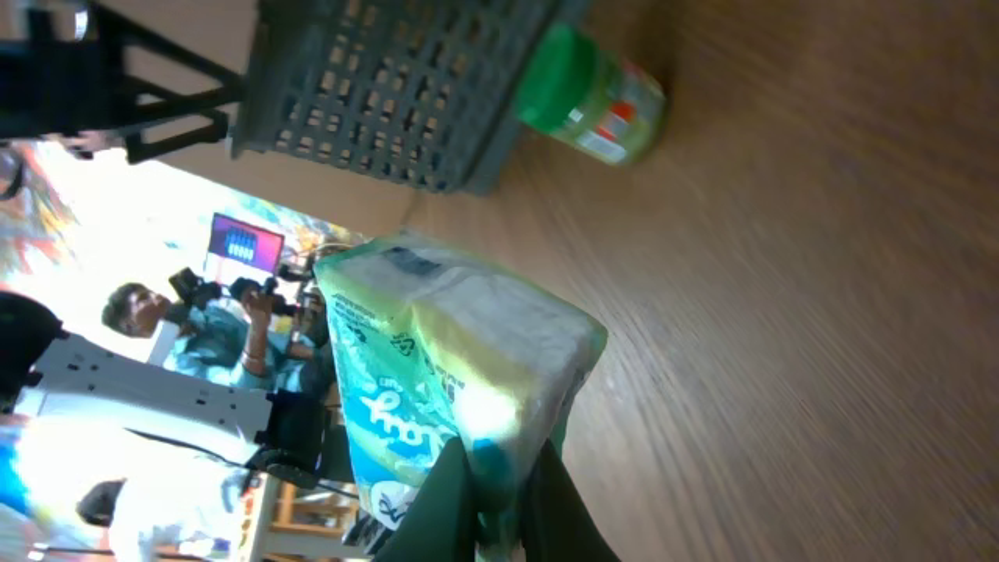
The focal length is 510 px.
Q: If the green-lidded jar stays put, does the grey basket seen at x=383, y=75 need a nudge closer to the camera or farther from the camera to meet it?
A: Closer.
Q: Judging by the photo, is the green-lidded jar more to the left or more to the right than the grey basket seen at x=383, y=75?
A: Right.
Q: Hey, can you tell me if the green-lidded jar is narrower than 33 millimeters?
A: No.
